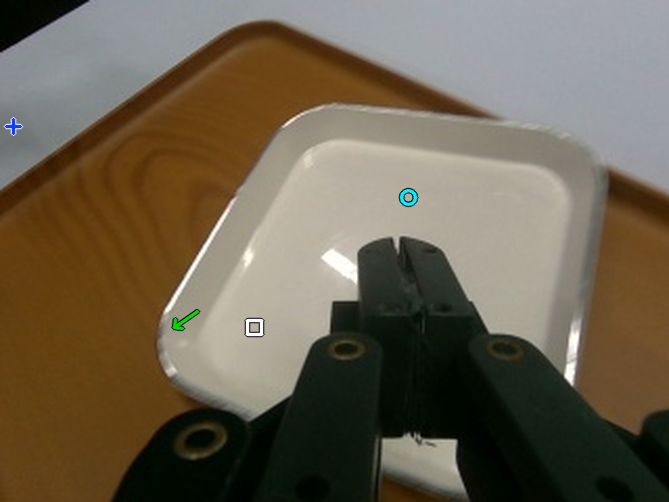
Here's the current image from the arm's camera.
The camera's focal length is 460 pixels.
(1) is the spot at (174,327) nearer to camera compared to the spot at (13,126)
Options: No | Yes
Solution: Yes
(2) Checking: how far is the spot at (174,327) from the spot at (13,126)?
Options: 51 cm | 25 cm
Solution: 25 cm
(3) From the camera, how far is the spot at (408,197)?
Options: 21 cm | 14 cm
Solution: 21 cm
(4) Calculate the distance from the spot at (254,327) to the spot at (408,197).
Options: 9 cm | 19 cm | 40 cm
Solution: 9 cm
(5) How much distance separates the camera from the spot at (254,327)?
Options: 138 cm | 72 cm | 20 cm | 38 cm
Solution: 20 cm
